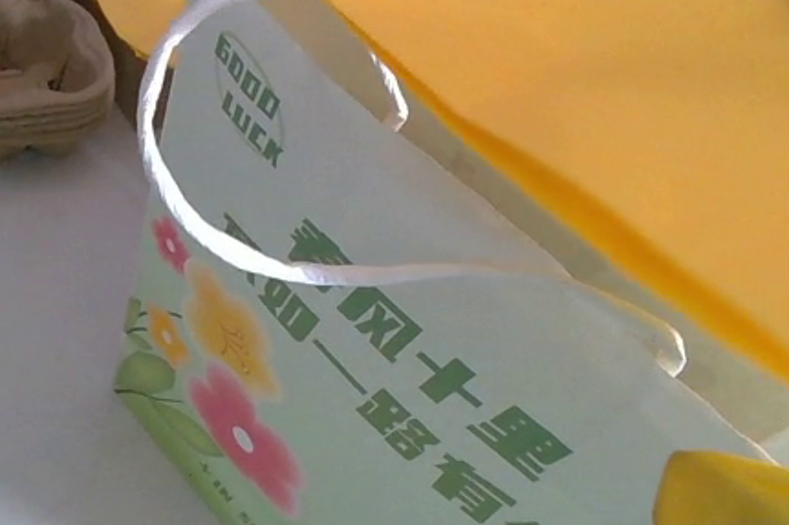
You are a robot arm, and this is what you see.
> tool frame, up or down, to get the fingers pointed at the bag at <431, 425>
down
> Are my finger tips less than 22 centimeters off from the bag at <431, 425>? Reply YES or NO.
YES
